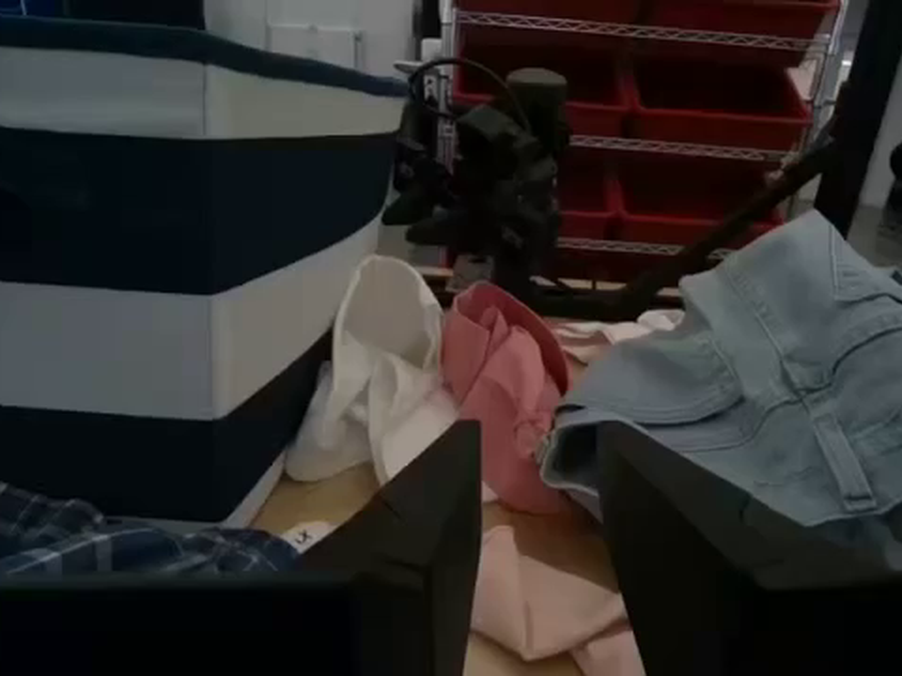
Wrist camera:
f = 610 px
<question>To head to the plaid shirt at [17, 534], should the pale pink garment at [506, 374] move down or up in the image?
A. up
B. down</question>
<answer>B</answer>
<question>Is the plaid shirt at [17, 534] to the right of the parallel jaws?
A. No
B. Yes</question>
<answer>A</answer>
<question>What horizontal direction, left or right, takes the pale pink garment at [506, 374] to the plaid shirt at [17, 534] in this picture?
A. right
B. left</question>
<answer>B</answer>
